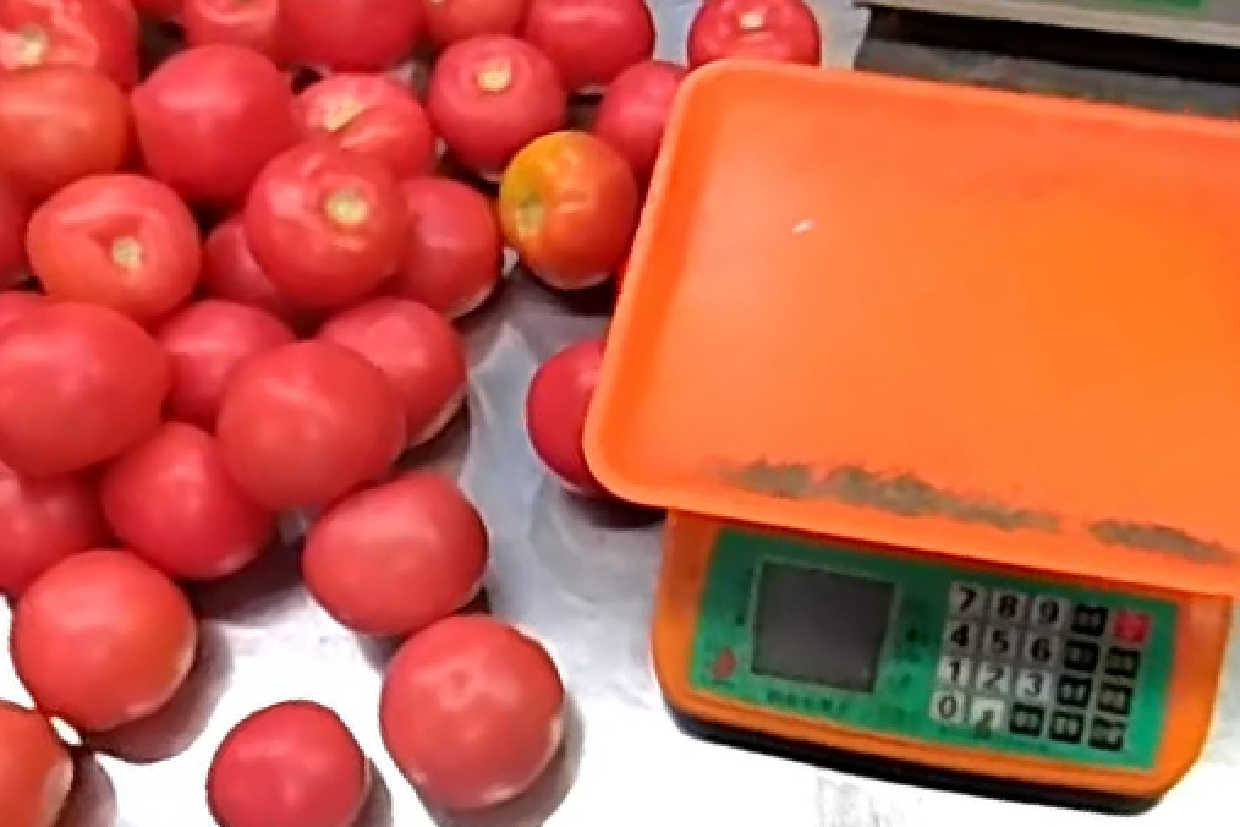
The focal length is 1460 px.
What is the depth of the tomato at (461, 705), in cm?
62.9
